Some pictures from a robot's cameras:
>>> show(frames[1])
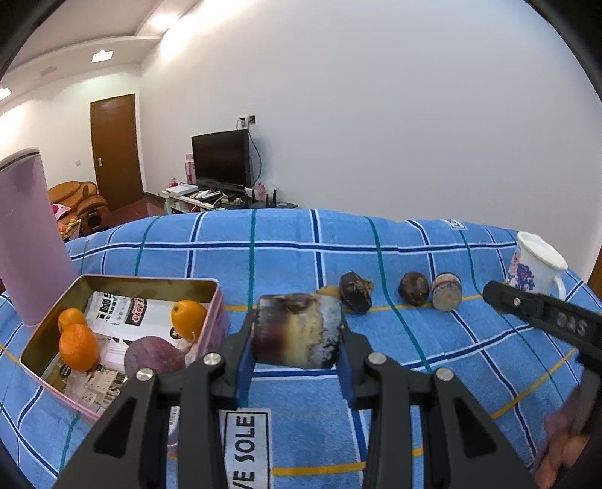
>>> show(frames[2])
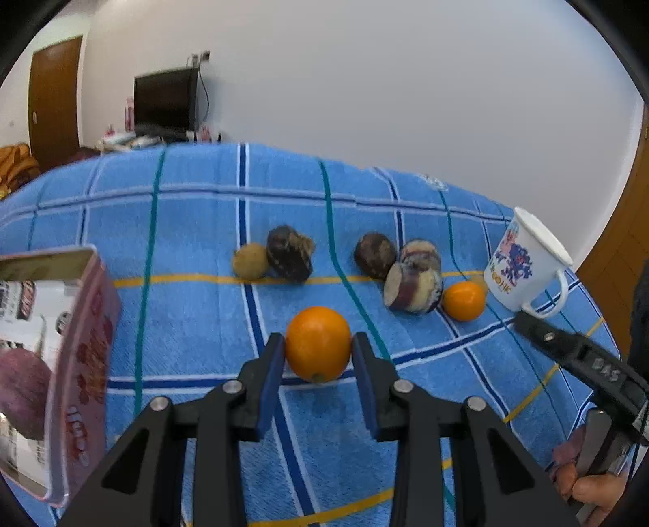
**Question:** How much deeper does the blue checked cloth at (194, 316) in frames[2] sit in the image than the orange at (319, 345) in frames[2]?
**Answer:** Along the depth axis, the blue checked cloth at (194, 316) in frames[2] lies beyond the orange at (319, 345) in frames[2] by 3.3 cm.

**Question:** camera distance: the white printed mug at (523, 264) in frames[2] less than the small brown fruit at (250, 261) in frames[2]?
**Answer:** Nope

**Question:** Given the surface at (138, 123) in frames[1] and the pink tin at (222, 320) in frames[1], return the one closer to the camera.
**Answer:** Depth-wise, of the surface at (138, 123) in frames[1] and the pink tin at (222, 320) in frames[1], the nearer is the pink tin at (222, 320) in frames[1].

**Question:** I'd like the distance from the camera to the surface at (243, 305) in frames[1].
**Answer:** The estimated depth of the surface at (243, 305) in frames[1] from the camera is 23.5 cm.

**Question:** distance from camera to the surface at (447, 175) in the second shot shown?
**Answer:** The range from the camera to the surface at (447, 175) in the second shot shown is 96.3 cm.

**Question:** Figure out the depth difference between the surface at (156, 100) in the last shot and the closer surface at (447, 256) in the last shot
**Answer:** The distance from the camera to the surface at (156, 100) in the last shot exceeds that to the surface at (447, 256) in the last shot by 84.6 cm.

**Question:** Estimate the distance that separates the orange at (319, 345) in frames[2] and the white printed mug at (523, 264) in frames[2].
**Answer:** A string stretched from the orange at (319, 345) in frames[2] to the white printed mug at (523, 264) in frames[2] would measure 23.9 cm.

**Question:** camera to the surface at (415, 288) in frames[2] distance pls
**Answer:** The distance from the camera to the surface at (415, 288) in frames[2] is 17.1 cm.

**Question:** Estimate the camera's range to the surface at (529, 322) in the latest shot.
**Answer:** The surface at (529, 322) in the latest shot has a depth from the camera of 13.1 cm.

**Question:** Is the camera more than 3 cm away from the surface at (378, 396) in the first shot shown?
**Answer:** Yep

